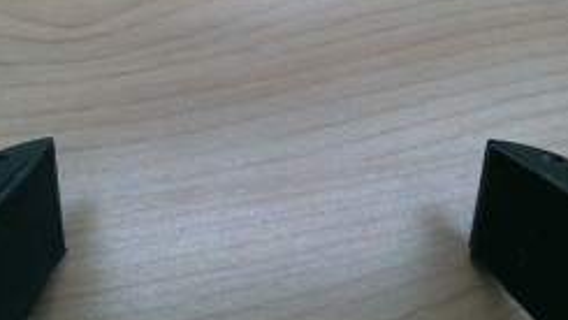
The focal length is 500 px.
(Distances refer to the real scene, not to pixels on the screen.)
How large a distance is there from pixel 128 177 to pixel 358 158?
0.05 metres

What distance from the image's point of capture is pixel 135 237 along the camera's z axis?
0.348 ft

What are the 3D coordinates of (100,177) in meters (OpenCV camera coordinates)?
(-0.042, 0.004, 0.111)

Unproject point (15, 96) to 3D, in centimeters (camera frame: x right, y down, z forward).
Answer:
(-6.7, -1.6, 11.7)

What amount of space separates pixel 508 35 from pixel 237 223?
88mm

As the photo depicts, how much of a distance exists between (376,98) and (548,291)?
0.06 metres

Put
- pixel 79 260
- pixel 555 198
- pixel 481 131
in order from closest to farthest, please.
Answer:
pixel 555 198 → pixel 79 260 → pixel 481 131

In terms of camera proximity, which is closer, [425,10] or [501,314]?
[501,314]

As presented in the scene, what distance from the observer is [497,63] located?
0.13 m

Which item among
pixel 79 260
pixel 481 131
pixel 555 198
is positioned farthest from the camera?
pixel 481 131

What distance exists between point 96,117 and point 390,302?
0.08 metres

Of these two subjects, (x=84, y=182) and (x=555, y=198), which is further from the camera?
(x=84, y=182)

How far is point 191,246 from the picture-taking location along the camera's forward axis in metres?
0.11

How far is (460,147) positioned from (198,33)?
70mm

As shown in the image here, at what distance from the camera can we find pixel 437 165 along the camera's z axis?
0.397ft

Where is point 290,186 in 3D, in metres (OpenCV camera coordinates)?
(0.001, 0.006, 0.115)

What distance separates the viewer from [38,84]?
4.68 inches

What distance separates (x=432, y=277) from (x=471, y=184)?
0.98 inches

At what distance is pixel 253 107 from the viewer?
4.76 inches

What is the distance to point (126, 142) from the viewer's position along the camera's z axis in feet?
0.38

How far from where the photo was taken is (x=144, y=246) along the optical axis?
106mm

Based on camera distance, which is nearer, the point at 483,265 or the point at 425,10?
the point at 483,265

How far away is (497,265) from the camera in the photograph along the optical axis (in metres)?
0.10
